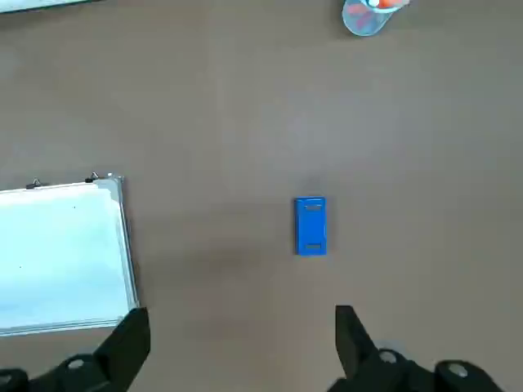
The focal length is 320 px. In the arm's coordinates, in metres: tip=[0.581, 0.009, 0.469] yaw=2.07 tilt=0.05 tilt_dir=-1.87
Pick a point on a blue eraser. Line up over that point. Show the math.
Blue eraser: at (309, 208)
Spot straight below the gripper: (267, 207)
Gap right in the picture ≈ 0.076 m
Gap up in the picture ≈ 0.000 m
Picture right, in the arm's axes = (cos(yaw), sin(yaw)) = (cos(2.07), sin(2.07)) = (-0.479, 0.878)
Picture up, in the arm's axes = (-sin(yaw), cos(yaw)) = (-0.878, -0.479)
Move = gap right · picture right + gap up · picture up = 0.076 · (-0.479, 0.878) + 0.000 · (-0.878, -0.479) = (-0.036, 0.067) m
Goal = tip + move = (0.581, 0.009) + (-0.036, 0.067) = (0.545, 0.076) m
Length of the move = √((-0.036)² + 0.067²) = 0.076 m
Already lined up (within 0.02 m)? 0.076 ≥ 0.02, so no
